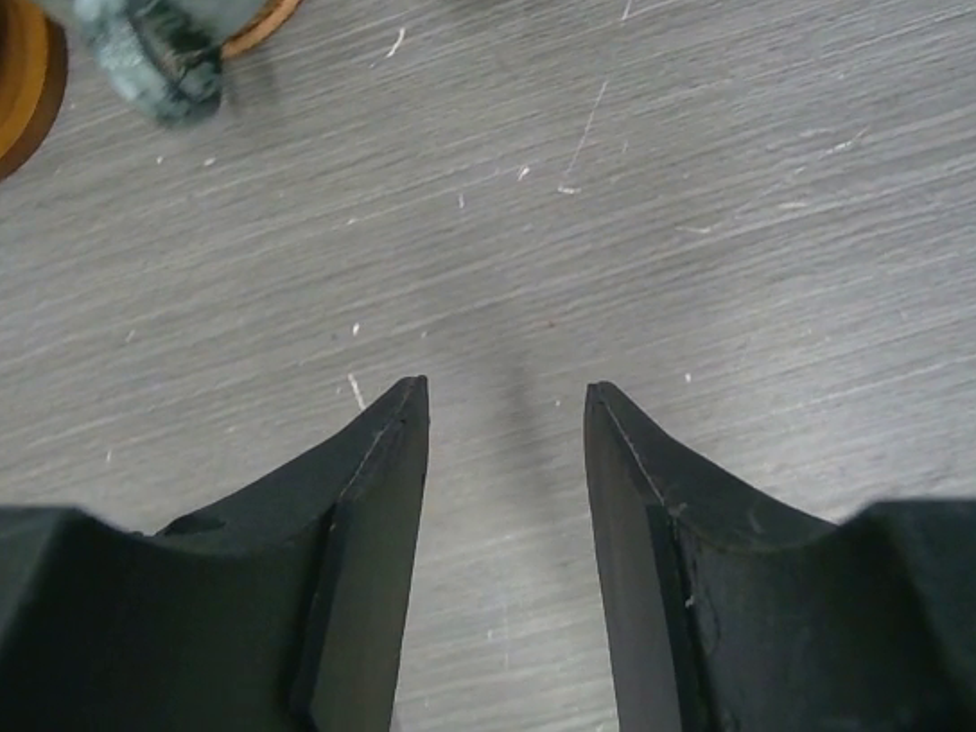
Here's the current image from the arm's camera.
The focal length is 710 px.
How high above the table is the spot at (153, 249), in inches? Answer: ~0.0 inches
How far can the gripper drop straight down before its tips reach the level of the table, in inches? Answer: ~4.3 inches
